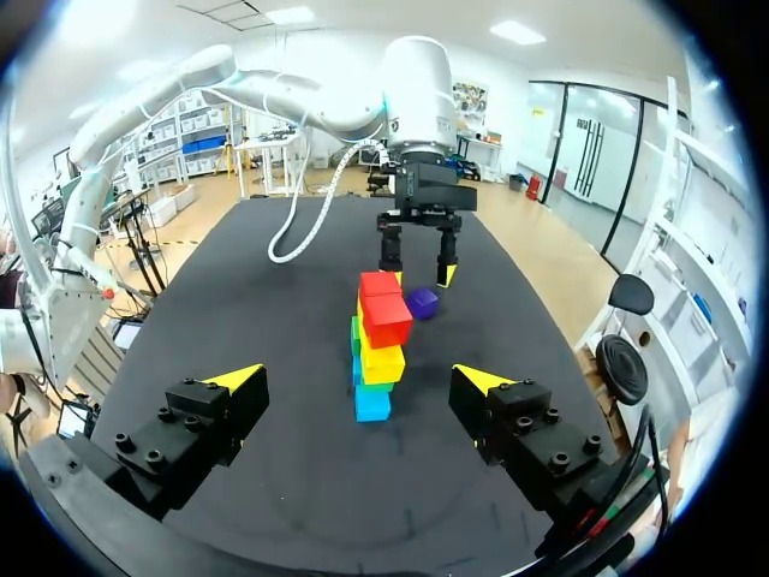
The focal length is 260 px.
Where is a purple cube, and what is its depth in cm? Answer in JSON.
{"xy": [423, 301], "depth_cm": 33.5}
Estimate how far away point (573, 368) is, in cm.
27.0
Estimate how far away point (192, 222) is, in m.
2.184
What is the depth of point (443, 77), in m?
0.251
